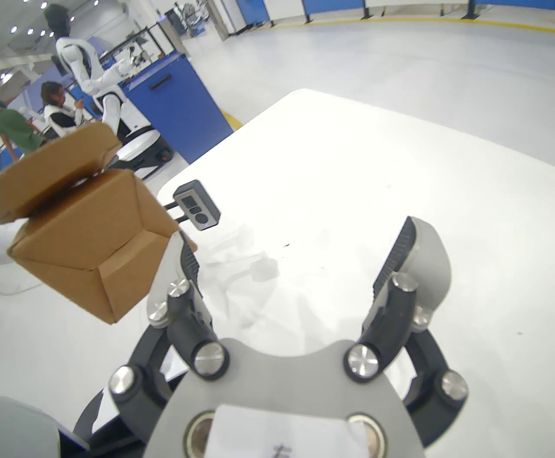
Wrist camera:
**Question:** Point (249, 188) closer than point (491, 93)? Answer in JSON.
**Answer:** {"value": true}

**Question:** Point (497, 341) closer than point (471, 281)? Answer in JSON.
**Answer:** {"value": true}

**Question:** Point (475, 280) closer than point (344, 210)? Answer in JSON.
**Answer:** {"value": true}

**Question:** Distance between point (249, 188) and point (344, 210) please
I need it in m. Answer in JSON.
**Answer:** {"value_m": 0.229}

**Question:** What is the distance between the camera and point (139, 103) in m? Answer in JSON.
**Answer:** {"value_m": 1.156}

